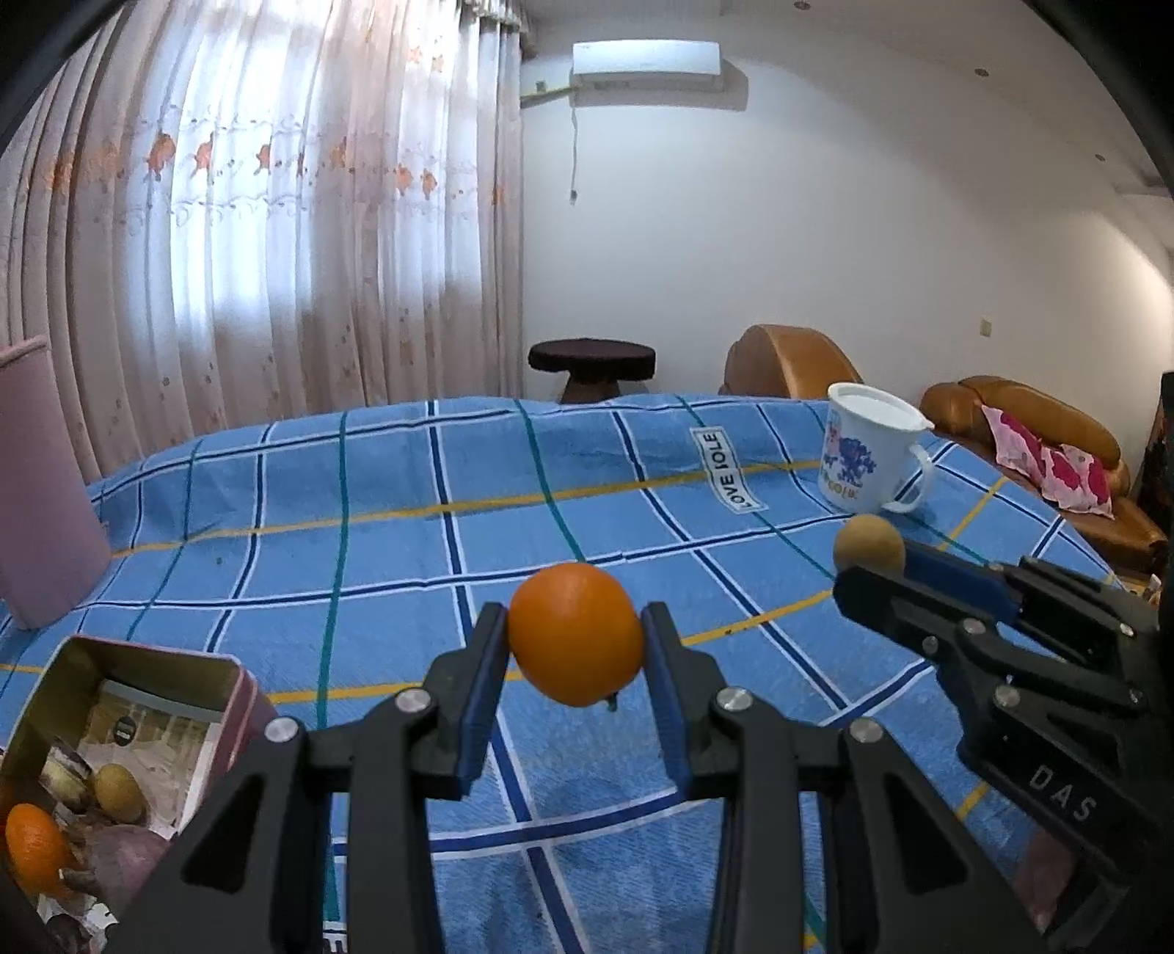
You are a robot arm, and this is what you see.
With y measured upward from the image's bottom edge, is the y of the orange at (577, 637) greater than the y of the stool at (596, 362)?
no
If paint floods the photo upward from the bottom, does the orange at (577, 637) stay clear of it longer than the stool at (596, 362)?
no
Suppose the orange at (577, 637) and the stool at (596, 362) traded spots. Would the orange at (577, 637) then be farther from the camera than the stool at (596, 362)?
yes
